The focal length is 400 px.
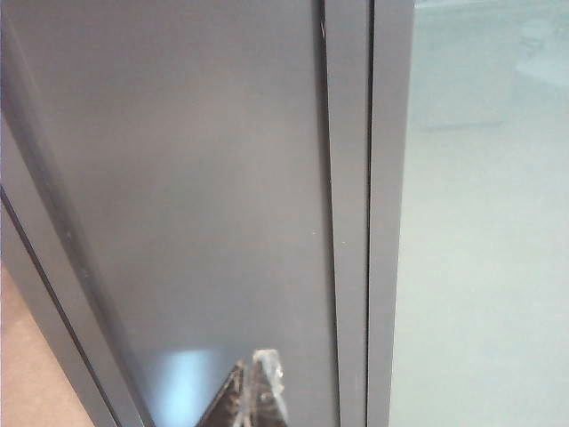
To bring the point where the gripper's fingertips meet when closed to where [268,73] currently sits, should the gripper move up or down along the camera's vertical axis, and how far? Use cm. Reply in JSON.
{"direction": "up", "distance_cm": 12.4}

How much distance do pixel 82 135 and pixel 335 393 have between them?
0.337 meters

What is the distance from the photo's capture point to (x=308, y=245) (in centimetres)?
32.5

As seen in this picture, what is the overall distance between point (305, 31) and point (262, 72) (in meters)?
0.035

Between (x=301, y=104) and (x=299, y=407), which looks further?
(x=299, y=407)

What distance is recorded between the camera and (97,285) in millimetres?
335

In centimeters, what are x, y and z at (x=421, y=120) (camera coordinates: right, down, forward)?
(9.8, -6.8, 29.9)

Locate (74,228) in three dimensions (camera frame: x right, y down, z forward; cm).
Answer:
(-16.2, 1.2, 30.6)

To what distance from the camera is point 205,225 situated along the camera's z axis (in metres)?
0.312

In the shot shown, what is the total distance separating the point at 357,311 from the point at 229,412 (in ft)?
0.952

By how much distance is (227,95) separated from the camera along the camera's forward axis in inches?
10.24

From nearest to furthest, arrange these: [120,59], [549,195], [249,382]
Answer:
[249,382]
[120,59]
[549,195]

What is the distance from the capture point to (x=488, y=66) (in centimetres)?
28.2

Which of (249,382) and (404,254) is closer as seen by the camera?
(249,382)

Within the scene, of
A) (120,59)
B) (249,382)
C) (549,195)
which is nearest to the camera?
(249,382)

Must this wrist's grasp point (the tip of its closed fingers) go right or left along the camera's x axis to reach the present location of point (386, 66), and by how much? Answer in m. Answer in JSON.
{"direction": "right", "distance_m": 0.067}

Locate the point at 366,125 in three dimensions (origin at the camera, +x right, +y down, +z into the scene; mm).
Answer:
(51, -57, 266)

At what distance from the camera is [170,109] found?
0.865 feet

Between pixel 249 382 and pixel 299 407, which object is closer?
pixel 249 382

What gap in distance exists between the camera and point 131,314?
0.353m

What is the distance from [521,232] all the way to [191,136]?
29.1cm

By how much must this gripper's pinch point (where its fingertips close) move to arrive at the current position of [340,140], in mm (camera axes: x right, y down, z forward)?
(43, -85, 175)

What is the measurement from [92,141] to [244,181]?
0.341 feet

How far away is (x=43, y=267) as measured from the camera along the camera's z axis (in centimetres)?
31.4

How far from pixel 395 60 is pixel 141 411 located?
394 mm

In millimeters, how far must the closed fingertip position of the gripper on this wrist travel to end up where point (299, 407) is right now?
374

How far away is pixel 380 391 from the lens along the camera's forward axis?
1.339ft
